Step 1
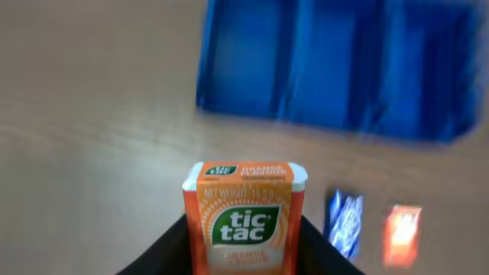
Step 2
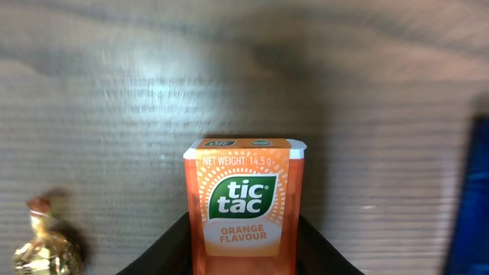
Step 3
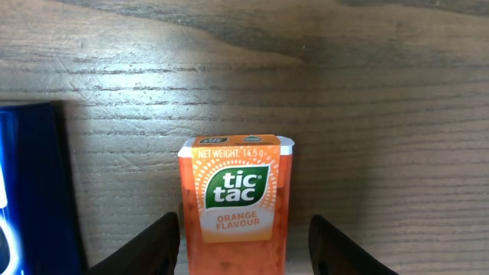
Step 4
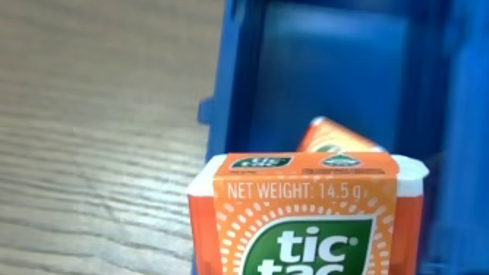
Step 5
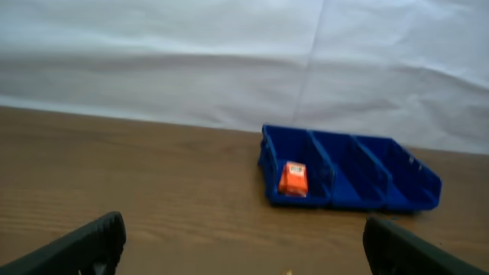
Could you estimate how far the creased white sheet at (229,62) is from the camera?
0.544 metres.
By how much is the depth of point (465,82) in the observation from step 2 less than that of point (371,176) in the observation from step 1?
0.219 metres.
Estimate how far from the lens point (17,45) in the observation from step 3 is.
0.080 metres.
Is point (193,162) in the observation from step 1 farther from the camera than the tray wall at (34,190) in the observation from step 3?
Yes.
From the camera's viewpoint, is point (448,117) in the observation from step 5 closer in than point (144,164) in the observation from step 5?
No.
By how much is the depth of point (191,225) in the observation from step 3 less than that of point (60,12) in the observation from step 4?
0.191 metres.
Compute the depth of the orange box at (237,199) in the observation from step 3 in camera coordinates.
0.075 metres.
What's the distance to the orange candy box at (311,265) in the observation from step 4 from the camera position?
0.071 metres.
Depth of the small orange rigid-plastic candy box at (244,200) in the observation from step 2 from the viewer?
0.076 metres.
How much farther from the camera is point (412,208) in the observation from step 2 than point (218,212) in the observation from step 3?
0.035 metres.
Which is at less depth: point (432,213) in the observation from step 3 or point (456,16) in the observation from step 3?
Point (456,16) in the observation from step 3.
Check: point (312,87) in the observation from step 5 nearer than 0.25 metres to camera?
No.
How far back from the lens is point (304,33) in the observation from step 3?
0.089 metres.
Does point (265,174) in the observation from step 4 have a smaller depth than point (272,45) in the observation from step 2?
Yes.
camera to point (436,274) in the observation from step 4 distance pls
0.162 metres.
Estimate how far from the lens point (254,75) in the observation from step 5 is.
0.561 metres.
